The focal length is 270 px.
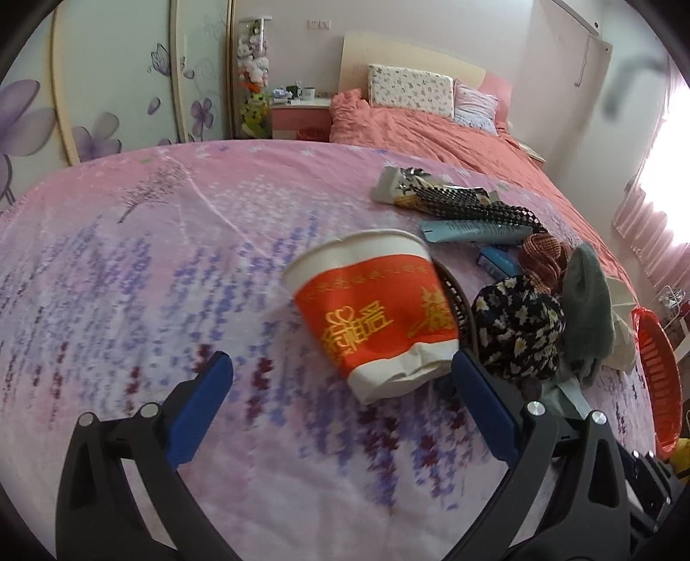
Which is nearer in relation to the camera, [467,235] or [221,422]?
[221,422]

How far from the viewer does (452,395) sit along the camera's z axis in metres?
0.135

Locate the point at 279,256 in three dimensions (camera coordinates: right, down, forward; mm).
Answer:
(-48, -19, 191)

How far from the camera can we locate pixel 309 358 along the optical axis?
0.467ft

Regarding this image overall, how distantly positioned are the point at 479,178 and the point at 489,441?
1.242 feet

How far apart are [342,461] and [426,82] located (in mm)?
2114

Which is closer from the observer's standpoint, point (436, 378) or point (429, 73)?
point (436, 378)

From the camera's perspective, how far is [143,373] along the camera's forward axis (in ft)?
0.384

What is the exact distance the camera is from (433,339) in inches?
4.89

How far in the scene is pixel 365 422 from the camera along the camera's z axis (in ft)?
0.401

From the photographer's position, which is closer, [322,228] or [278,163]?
[322,228]

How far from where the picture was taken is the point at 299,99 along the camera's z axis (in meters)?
1.554

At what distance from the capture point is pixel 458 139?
1.326 m

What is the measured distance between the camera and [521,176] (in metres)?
1.149

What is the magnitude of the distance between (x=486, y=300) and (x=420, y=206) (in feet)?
0.436

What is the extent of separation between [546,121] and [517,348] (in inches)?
118.59

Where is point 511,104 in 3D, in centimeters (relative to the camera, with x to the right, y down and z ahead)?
(152.9, -161.9, 165.8)

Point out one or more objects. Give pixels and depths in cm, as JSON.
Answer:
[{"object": "pink flowered bedcover", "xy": [173, 268], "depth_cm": 17.0}, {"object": "blue tube", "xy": [475, 231], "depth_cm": 20.1}]
